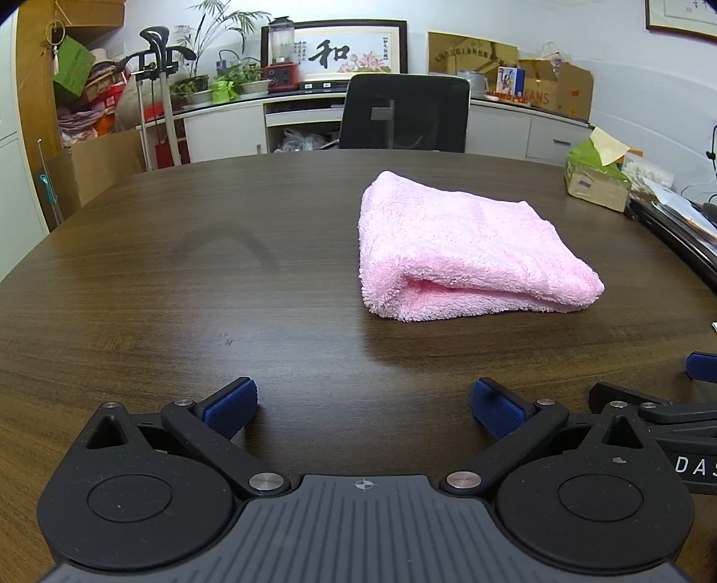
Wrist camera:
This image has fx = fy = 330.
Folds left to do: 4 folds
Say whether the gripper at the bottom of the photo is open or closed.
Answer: The gripper is open.
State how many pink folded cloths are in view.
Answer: There is one pink folded cloth.
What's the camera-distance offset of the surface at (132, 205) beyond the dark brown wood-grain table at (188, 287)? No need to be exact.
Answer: roughly 16 centimeters
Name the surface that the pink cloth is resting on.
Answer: A dark brown wooden table
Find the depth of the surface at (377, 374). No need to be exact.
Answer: roughly 17 centimeters
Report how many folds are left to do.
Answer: 4 folds
